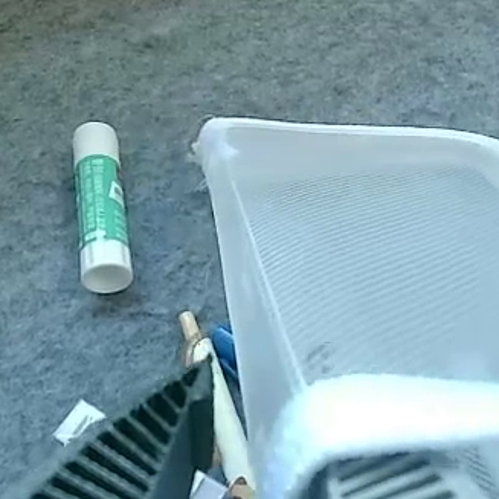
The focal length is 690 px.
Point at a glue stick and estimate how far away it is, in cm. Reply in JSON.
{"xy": [104, 263], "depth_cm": 26.0}
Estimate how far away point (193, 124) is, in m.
0.325
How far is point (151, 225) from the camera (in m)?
0.291
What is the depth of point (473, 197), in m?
0.250
